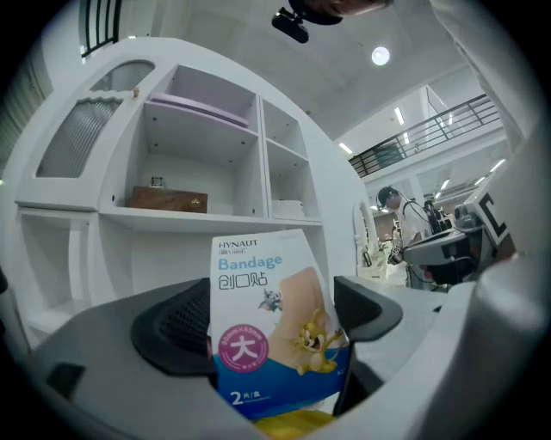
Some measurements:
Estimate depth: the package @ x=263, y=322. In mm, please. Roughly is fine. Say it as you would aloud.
Sixty-three millimetres.
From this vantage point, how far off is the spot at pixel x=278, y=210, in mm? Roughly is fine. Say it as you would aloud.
Five hundred forty-three millimetres.
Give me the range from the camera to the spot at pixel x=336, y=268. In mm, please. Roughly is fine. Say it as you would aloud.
Nine hundred twenty millimetres.
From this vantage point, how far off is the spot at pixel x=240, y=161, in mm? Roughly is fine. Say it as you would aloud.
Five hundred thirty-two millimetres.
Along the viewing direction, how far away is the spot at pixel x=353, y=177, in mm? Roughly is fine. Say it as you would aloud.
One thousand seven hundred ninety-one millimetres.
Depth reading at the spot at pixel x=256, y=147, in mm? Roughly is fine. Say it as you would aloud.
Four hundred thirty millimetres.
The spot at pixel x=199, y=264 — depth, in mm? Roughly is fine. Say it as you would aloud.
Four hundred fifty millimetres.
